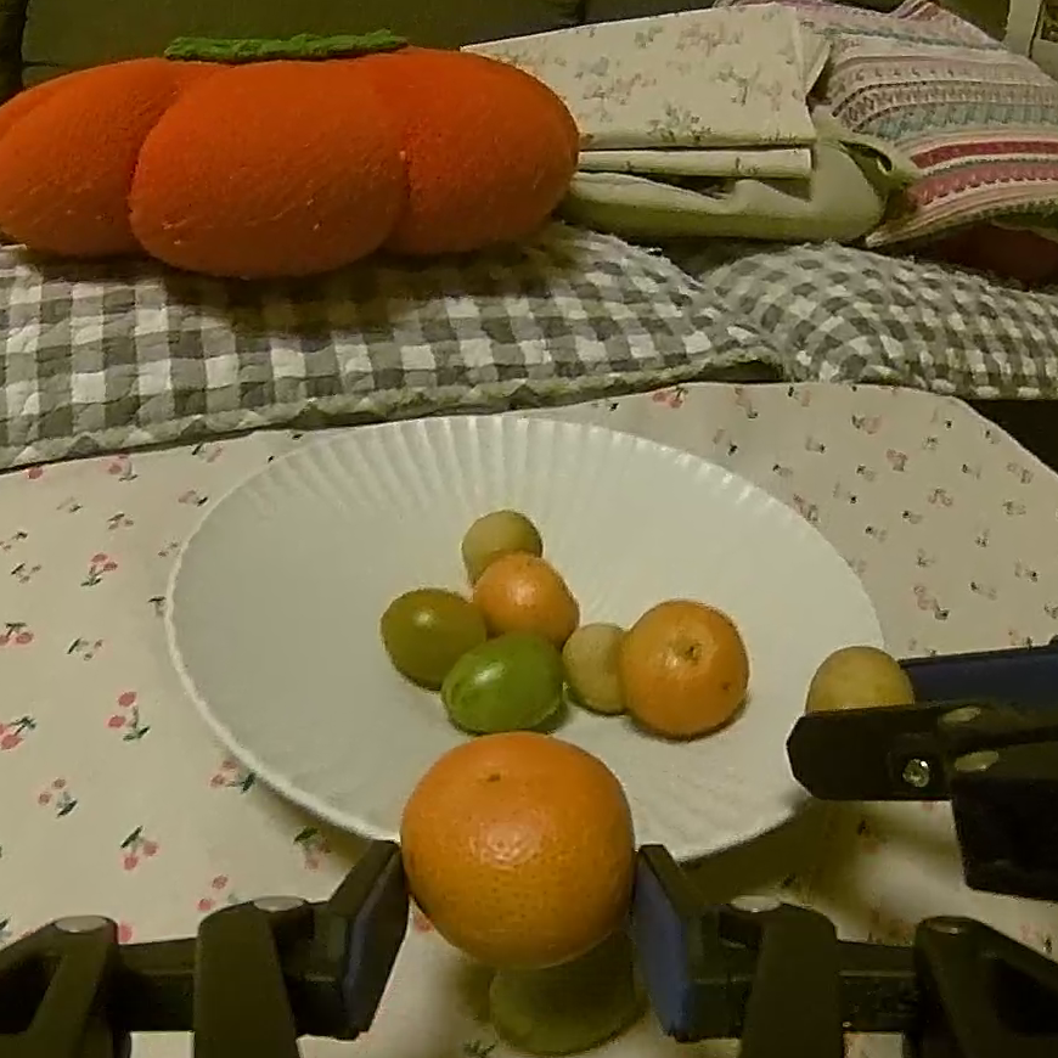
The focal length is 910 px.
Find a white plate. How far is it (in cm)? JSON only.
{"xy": [285, 583], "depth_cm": 27.5}
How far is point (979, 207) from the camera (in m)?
0.578
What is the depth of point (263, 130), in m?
0.348
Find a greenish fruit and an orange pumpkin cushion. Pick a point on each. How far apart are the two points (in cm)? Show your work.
Greenish fruit: at (507, 686), depth ≈ 25.2 cm
Orange pumpkin cushion: at (304, 155), depth ≈ 35.4 cm
Difference across the image ≈ 24.9 cm
Depth difference = 35.4 − 25.2 = 10.2 cm
Straight-line distance = √(difference across the image² + depth difference²) = √(24.9² + 10.2²) = 26.9 cm
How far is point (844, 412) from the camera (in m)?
0.460
